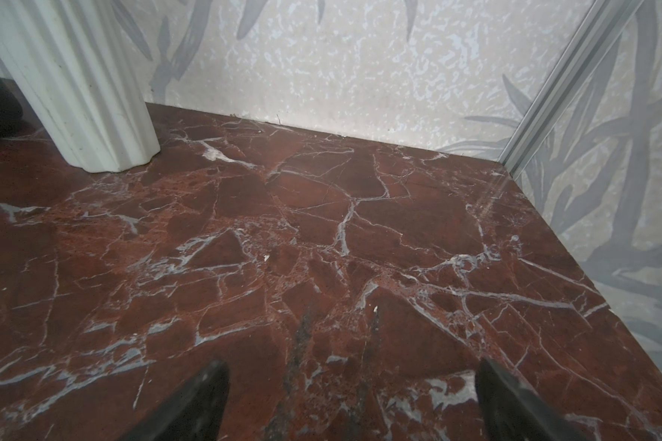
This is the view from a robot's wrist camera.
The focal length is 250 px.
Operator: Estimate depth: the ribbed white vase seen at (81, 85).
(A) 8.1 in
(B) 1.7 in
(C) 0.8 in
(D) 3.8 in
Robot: A
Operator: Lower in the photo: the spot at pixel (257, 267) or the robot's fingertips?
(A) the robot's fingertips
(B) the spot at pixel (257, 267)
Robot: A
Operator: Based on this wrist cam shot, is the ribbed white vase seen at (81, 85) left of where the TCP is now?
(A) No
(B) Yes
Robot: B
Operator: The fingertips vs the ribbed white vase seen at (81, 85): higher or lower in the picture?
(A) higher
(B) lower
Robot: B
